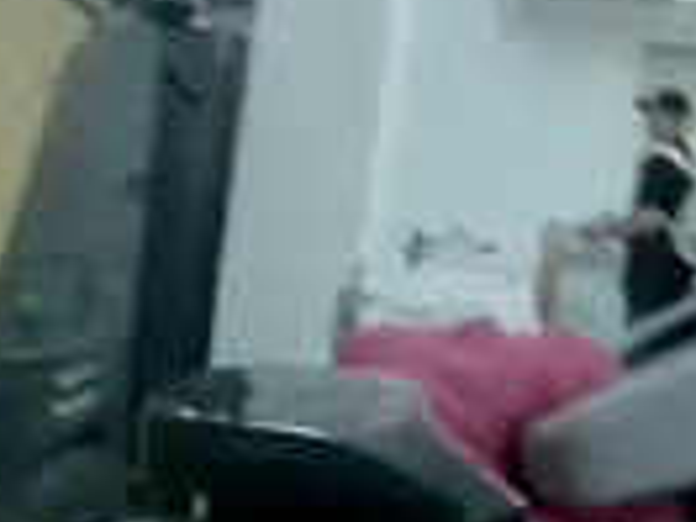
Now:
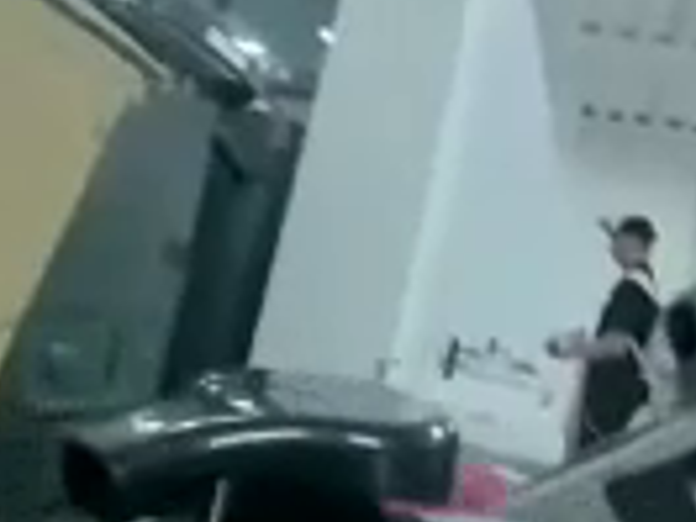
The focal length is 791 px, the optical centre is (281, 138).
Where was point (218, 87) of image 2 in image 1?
[158, 8]
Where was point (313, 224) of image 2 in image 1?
[268, 135]
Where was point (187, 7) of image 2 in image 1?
out of view
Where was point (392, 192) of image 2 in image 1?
[347, 98]
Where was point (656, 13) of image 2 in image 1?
out of view
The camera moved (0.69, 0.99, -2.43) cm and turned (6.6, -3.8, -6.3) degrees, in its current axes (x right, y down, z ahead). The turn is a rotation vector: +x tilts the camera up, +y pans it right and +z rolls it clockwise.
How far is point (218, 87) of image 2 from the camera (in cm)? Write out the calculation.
Match in image 1: (158, 8)
Lens distortion: small
Without the rotation = (158, 8) rotated by (-6.6, 3.8, 6.3) degrees = (222, 91)
Shift in x = 222 - 218 = 4 px, too small to triangulate
Estimated depth ≈ 124.4 cm
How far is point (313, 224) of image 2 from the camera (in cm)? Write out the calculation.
Match in image 1: (268, 135)
Lens distortion: small
Without the rotation = (268, 135) rotated by (-6.6, 3.8, 6.3) degrees = (316, 228)
Shift in y = 228 - 224 = 4 px, too small to triangulate
Estimated depth ≈ 136.6 cm
